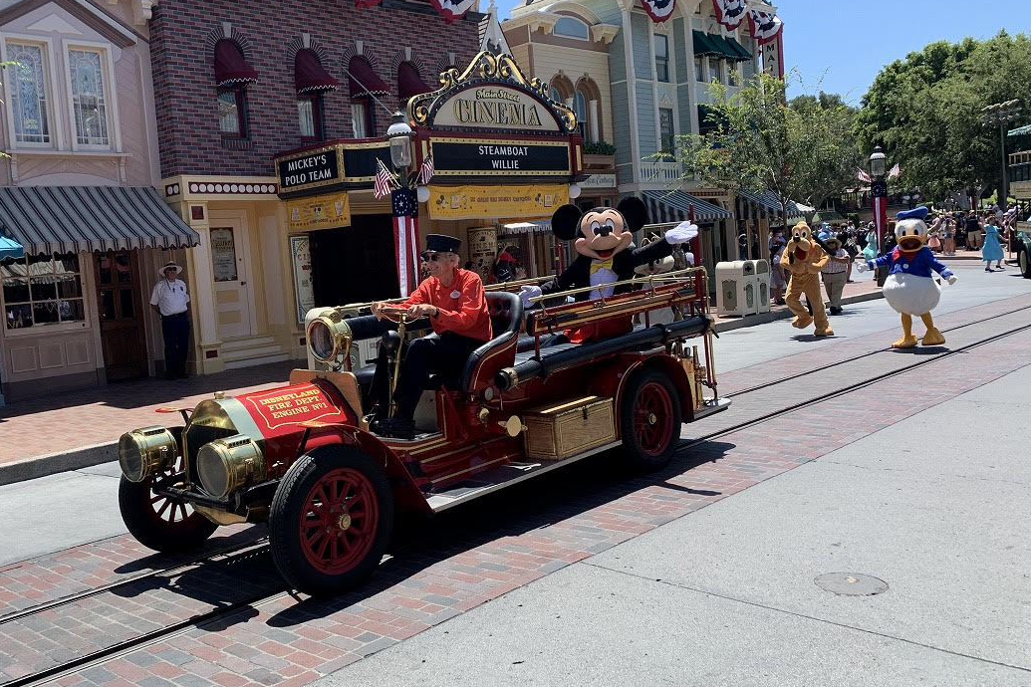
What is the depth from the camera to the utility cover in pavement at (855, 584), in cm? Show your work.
Opposite edges: (815, 584), (888, 584)
Real size parallel to the image plane ≈ 35.3 cm
Apparent size = 888 − 815 = 73 px
Focal length ≈ 960 px
Distance from the camera = focal length × real size ÷ apparent size = 960 × 35.3 ÷ 73 = 464.2 cm
